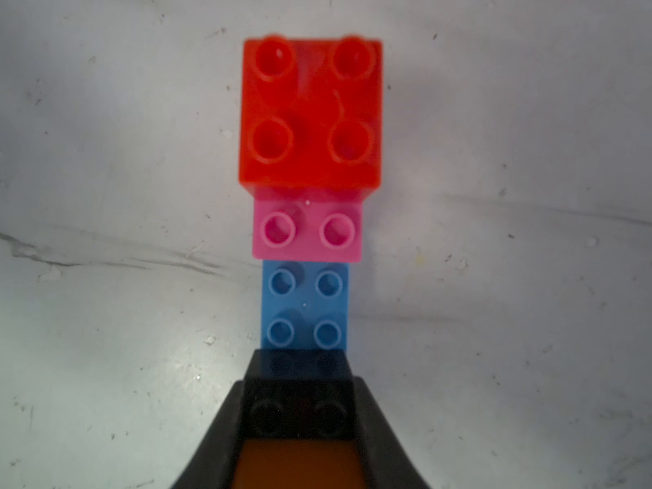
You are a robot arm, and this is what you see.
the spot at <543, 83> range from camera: 0.113 meters
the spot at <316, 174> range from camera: 0.072 meters
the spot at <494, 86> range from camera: 0.111 meters
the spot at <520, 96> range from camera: 0.113 meters
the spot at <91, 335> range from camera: 0.100 meters
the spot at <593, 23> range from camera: 0.114 meters
